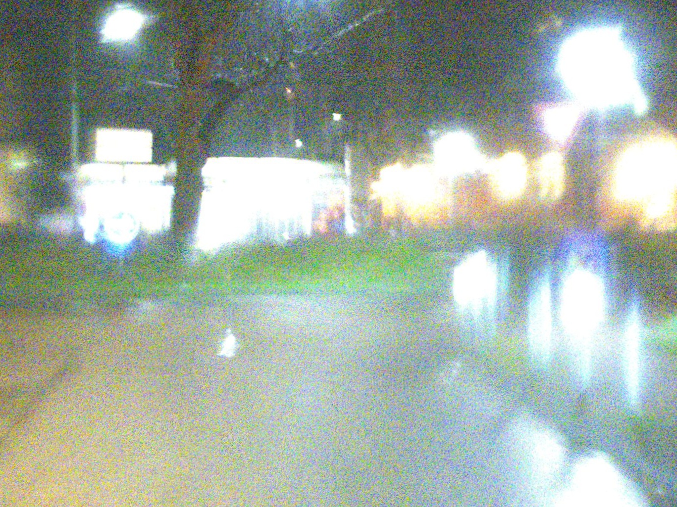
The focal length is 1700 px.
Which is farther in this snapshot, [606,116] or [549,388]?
[606,116]

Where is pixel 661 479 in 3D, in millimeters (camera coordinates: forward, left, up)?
(9637, -1837, -1278)

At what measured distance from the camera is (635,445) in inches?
411

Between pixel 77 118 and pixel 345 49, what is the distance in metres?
6.27

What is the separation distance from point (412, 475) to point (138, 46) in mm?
22867

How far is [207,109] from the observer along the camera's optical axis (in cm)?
3187

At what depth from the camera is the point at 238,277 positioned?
105 feet

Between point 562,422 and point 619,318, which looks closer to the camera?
point 562,422

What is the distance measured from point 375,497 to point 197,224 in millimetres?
23304

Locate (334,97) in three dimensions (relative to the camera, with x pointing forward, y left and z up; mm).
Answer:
(35611, 88, 3254)

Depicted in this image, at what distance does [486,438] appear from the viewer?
1122cm

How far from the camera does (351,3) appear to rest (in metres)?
34.4

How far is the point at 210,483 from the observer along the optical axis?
9.31 m

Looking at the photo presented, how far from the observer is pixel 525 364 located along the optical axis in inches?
620

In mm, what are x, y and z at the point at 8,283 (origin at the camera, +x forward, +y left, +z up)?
(31652, 6145, -554)

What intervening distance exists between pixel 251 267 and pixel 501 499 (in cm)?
2313

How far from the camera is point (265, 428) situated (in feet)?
37.9

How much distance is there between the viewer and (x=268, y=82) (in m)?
38.2

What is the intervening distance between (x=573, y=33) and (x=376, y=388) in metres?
10.1

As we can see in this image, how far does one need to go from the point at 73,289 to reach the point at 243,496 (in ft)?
75.8

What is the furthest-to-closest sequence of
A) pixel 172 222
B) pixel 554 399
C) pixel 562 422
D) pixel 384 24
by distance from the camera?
pixel 384 24 → pixel 172 222 → pixel 554 399 → pixel 562 422

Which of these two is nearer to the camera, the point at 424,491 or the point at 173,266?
the point at 424,491

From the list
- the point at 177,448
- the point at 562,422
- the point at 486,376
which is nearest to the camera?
the point at 177,448
